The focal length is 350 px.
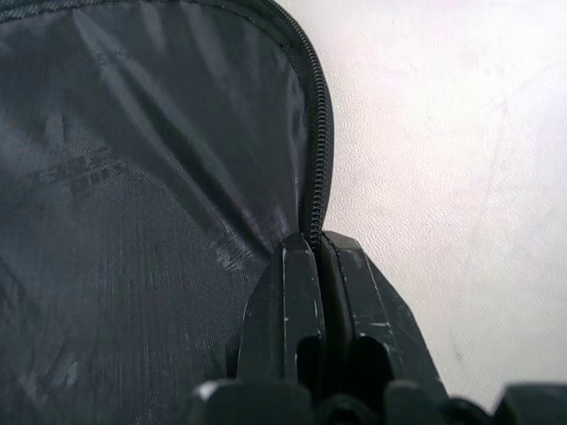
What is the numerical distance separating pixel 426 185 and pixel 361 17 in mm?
93

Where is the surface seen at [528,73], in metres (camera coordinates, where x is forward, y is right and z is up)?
(0.140, 0.100, 0.058)

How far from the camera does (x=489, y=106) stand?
0.455 ft

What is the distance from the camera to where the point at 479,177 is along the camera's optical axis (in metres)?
0.13

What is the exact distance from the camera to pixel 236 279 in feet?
0.34

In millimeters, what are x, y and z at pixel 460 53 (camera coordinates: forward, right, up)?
(150, 77, 71)

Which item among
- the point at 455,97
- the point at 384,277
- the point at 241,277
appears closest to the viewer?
the point at 384,277

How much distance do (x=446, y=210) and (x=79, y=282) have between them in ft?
0.42

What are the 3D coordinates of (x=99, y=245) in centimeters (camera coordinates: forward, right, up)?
(11.5, -6.1, -1.0)

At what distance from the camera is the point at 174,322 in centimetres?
10.0

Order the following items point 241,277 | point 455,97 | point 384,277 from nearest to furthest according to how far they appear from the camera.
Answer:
point 384,277, point 241,277, point 455,97

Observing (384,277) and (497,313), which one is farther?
(497,313)

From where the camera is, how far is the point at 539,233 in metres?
0.12

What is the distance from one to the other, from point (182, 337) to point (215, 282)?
0.059 ft

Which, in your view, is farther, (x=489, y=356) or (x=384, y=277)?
(x=489, y=356)

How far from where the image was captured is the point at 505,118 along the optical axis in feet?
0.45

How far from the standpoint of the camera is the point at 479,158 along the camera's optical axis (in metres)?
0.13

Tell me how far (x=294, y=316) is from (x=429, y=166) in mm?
97

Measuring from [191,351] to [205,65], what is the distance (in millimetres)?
105

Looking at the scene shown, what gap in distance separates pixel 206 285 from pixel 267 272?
0.118 ft

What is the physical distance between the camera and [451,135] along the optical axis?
0.14 m

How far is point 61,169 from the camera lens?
0.429ft
